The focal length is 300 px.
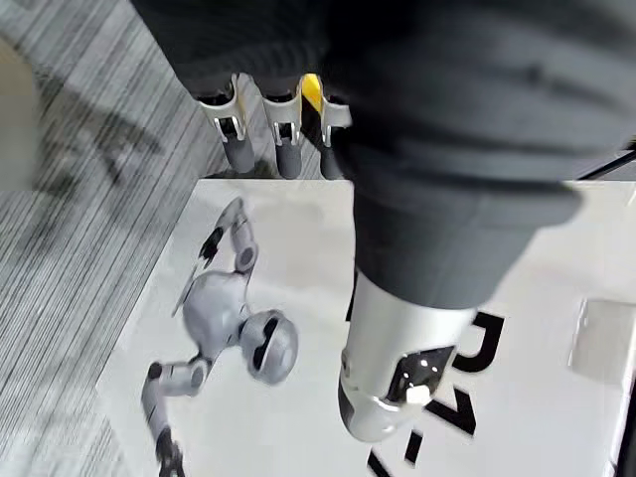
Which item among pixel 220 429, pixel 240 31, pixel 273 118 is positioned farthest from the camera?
pixel 220 429

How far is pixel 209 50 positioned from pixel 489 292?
9.2 centimetres

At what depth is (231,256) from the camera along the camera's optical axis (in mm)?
494

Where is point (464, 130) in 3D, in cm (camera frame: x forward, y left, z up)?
(5.5, -2.5, 2.1)

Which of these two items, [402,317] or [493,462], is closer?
[402,317]

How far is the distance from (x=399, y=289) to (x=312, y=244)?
0.302 metres

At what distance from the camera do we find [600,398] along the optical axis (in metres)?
0.176

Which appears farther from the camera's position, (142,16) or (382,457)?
(382,457)

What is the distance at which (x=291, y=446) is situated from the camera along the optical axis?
27.7cm

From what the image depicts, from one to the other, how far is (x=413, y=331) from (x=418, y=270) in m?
0.021

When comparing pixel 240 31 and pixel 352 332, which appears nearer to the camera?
pixel 240 31

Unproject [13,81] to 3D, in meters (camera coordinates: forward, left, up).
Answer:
(0.420, 0.448, 0.233)

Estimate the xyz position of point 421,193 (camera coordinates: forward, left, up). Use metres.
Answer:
(0.064, -0.020, 0.011)

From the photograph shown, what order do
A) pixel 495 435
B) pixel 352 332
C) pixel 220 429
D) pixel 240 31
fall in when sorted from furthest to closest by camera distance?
pixel 220 429 > pixel 495 435 > pixel 352 332 > pixel 240 31

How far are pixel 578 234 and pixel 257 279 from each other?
0.346 m

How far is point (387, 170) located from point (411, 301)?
0.118 ft

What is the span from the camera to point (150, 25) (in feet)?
0.236

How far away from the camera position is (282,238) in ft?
1.392

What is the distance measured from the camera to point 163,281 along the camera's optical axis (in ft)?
1.898

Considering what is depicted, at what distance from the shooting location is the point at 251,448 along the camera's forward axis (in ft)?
0.992

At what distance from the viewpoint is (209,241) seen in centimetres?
57.6

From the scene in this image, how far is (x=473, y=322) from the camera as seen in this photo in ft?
0.771

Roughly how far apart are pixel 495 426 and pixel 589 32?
22.9 centimetres
